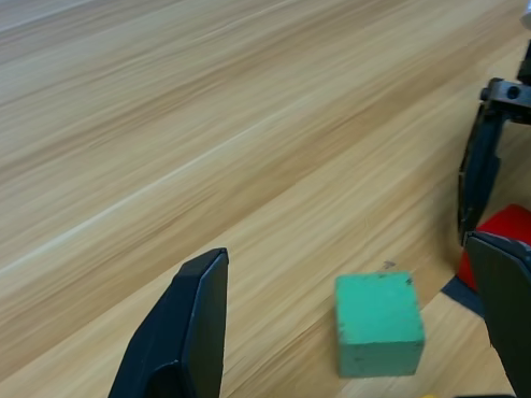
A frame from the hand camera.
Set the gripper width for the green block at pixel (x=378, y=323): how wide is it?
Best guess: 4.2 cm.
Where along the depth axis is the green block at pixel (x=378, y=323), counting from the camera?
I'd say 20.5 cm.
